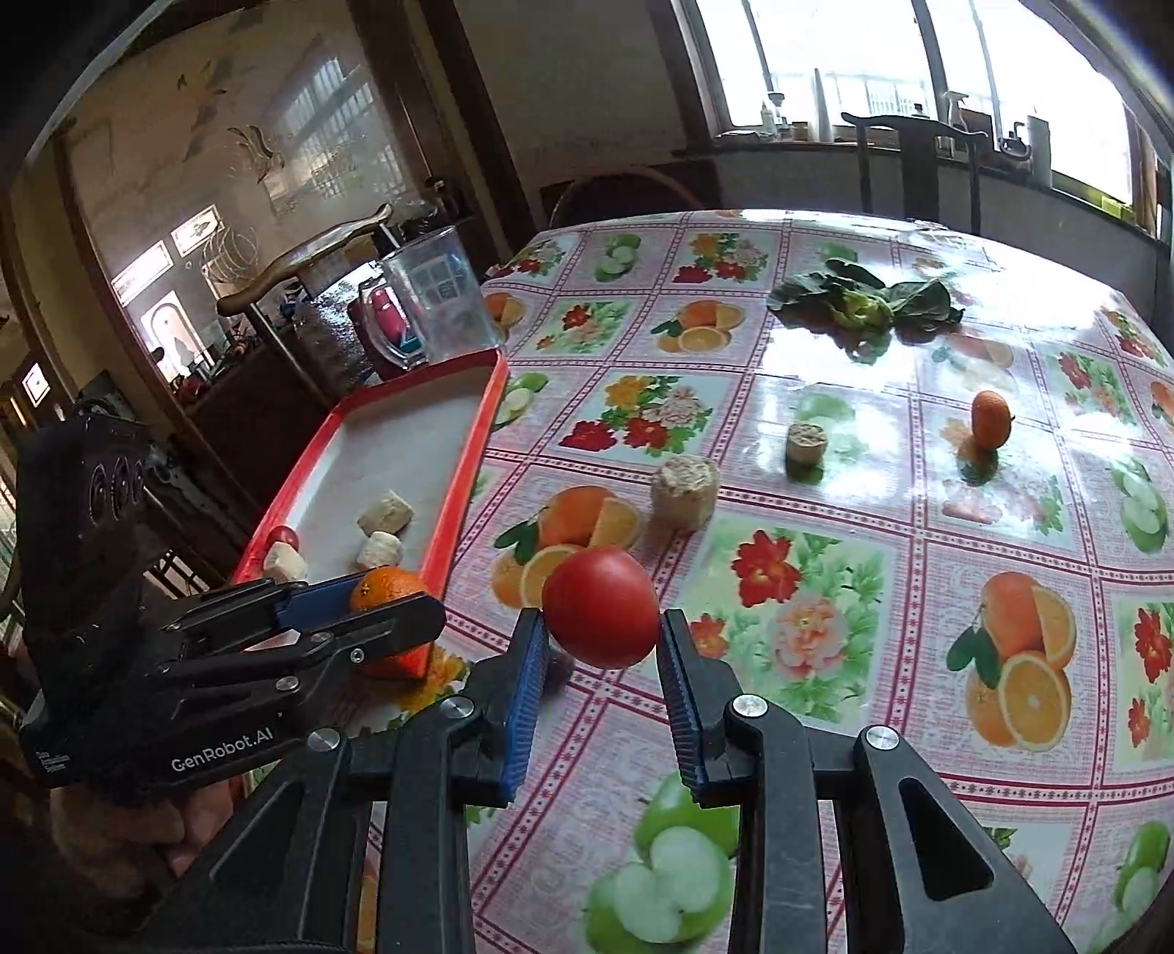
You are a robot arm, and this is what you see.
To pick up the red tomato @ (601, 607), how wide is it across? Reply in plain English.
The red tomato @ (601, 607) has a width of 2.9 cm.
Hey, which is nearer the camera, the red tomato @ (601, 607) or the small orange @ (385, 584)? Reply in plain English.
Checking the red tomato @ (601, 607) against the small orange @ (385, 584), the one with less depth is the red tomato.
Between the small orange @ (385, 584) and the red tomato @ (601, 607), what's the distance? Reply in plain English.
Between the small orange @ (385, 584) and the red tomato @ (601, 607), the distance is 9.6 cm.
